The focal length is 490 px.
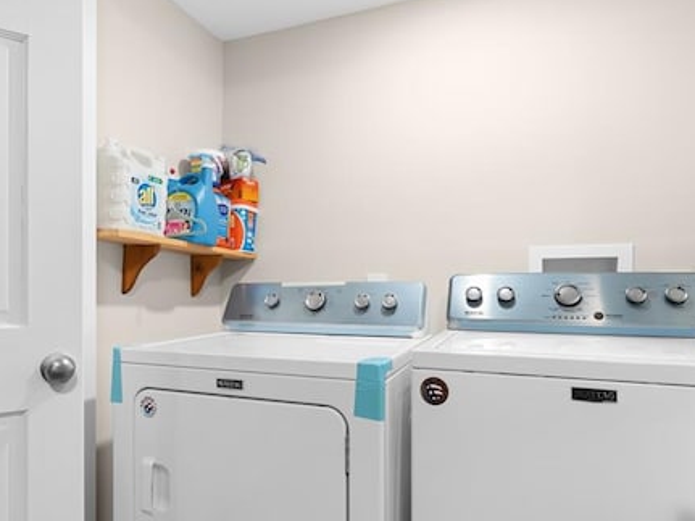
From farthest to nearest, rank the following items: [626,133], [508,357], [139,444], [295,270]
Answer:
[295,270] > [626,133] > [139,444] > [508,357]

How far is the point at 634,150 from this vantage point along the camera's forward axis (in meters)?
1.76

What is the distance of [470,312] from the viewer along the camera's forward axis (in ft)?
5.60

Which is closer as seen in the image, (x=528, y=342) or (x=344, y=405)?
(x=344, y=405)

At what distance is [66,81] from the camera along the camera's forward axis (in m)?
1.17

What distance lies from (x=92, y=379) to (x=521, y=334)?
1.41m

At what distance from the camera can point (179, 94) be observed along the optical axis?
2.02 meters

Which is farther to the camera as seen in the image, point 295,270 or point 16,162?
point 295,270

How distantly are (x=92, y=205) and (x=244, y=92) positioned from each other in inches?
40.1

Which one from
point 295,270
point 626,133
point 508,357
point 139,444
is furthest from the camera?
point 295,270

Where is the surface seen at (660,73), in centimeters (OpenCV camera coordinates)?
(104, -62, 174)

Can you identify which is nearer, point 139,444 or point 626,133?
point 139,444

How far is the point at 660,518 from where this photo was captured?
37.9 inches

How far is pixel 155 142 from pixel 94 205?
43cm

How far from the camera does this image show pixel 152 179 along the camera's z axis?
5.48ft

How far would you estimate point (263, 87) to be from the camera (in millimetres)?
2262

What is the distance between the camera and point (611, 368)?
39.8 inches

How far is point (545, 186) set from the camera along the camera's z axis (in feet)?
6.05

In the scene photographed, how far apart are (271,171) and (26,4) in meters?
1.19

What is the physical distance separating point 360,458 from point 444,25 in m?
1.68

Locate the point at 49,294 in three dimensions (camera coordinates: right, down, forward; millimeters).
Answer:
(-707, 80, 1116)

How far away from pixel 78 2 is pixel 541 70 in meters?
1.52

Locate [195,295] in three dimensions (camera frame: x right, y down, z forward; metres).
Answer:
(-0.66, 0.16, 2.10)
